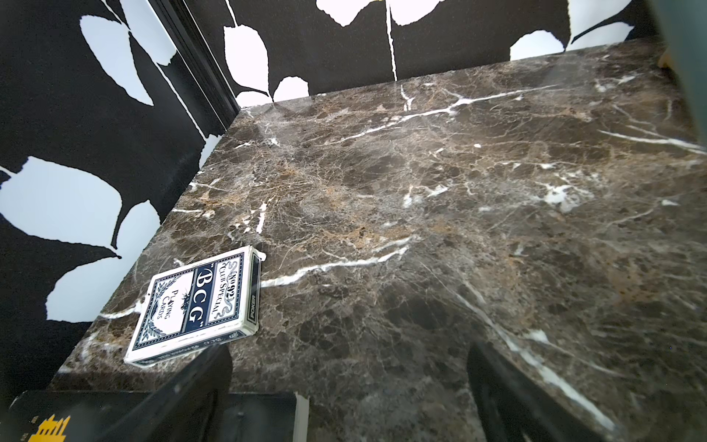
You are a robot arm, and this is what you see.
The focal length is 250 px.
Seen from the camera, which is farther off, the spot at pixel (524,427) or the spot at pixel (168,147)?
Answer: spot at pixel (168,147)
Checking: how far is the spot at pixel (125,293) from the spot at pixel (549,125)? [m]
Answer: 0.440
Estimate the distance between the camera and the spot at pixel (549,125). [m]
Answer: 0.250
